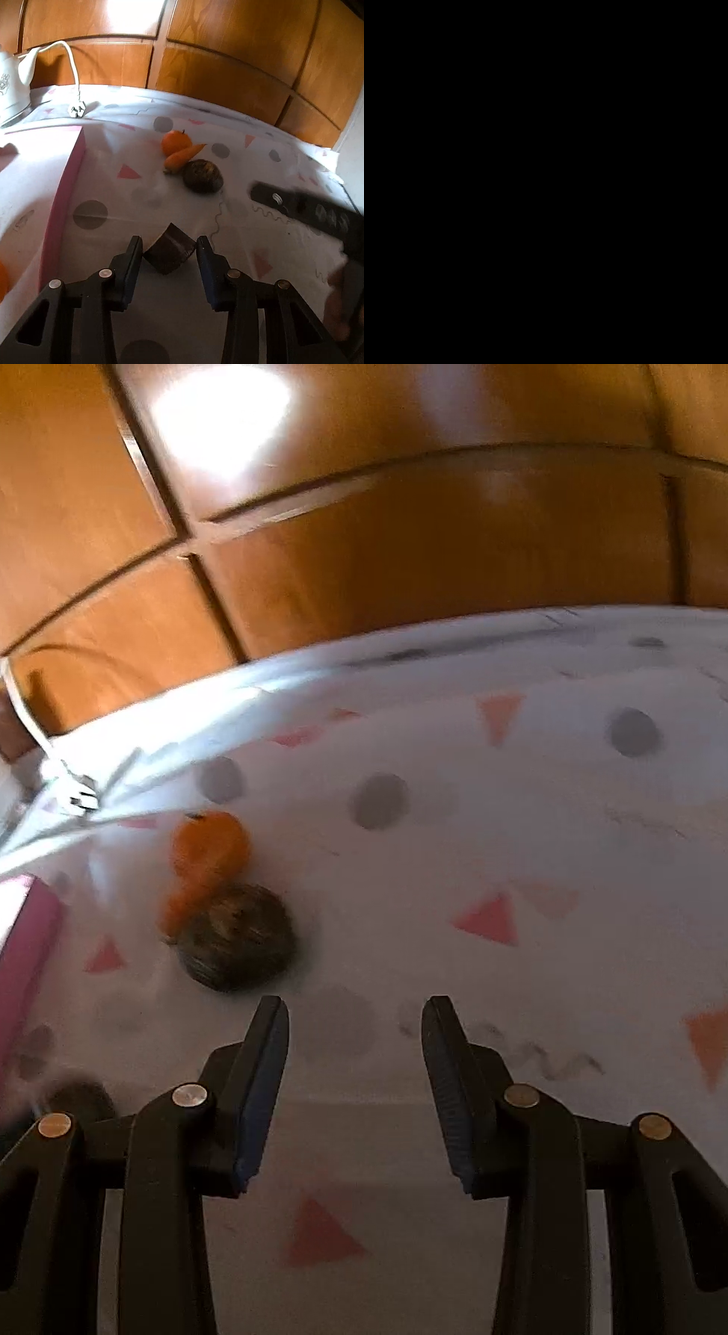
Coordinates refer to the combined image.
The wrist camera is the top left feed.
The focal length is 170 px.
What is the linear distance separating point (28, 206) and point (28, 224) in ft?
0.069

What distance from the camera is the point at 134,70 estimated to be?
32.2cm

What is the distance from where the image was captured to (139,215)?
0.461 feet

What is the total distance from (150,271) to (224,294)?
6.1 cm

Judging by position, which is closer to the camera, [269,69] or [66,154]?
[66,154]

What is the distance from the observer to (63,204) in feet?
0.370

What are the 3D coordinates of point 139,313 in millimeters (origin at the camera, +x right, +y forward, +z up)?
(-25, 83, -83)

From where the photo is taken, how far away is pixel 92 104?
0.965 feet

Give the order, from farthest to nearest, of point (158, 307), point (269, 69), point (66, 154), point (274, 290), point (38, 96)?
point (269, 69)
point (38, 96)
point (66, 154)
point (158, 307)
point (274, 290)

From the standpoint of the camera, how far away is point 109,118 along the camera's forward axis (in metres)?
0.243

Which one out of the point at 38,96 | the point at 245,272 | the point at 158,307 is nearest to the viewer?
the point at 158,307

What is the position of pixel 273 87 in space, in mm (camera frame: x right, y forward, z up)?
(254, 373, 261)

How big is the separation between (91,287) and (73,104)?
0.954 feet

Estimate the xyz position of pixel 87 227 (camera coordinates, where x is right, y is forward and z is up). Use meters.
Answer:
(-0.073, 0.116, -0.035)

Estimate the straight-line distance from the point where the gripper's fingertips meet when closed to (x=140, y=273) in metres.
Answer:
0.034

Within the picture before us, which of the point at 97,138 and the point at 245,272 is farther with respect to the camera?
the point at 97,138

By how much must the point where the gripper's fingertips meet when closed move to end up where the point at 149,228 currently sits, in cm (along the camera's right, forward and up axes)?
(-1.6, 0.7, 0.7)

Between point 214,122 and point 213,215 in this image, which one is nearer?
point 213,215

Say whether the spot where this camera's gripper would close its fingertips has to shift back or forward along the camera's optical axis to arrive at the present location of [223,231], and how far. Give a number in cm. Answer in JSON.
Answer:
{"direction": "forward", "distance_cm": 2.9}

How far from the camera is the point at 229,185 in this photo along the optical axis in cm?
21.5

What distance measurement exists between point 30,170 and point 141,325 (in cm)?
18.6

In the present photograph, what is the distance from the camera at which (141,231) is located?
5.11 inches

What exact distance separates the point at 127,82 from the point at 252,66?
0.309 metres

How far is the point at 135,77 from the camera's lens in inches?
13.19

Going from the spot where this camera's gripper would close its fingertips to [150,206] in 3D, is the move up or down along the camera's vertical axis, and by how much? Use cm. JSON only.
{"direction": "up", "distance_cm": 2.3}

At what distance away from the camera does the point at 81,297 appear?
55 mm

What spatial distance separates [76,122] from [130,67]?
21.1 centimetres
